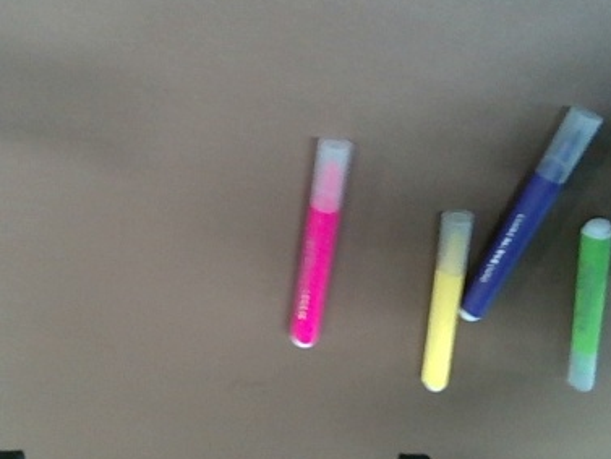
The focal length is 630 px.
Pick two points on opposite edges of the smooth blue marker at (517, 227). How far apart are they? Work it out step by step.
Actual size ~ 12.9 cm
Endpoints: (463, 316), (589, 110)
Size in pixels = sqrt((589 - 463)**2 + (316 - 110)**2) = 241 px
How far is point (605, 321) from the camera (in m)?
0.39
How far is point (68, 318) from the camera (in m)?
0.37
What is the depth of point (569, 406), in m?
0.43
